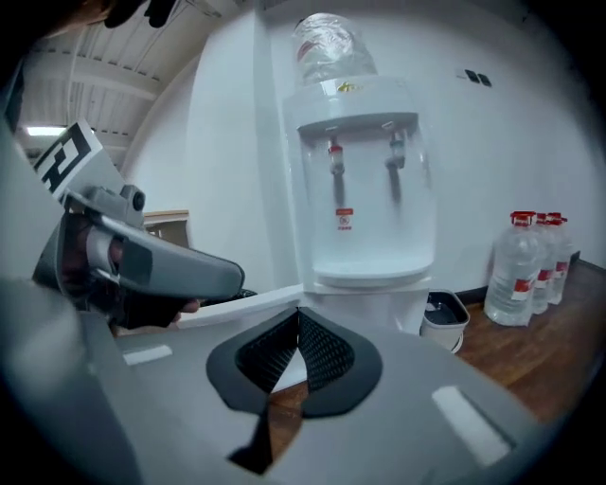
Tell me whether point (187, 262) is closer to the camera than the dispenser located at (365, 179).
Yes
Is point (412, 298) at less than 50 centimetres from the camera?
Yes
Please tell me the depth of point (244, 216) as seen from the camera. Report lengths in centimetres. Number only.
54.5
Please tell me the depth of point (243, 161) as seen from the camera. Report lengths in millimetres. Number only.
504
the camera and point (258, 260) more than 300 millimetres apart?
Yes
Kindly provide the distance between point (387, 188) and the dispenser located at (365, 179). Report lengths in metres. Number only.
0.047
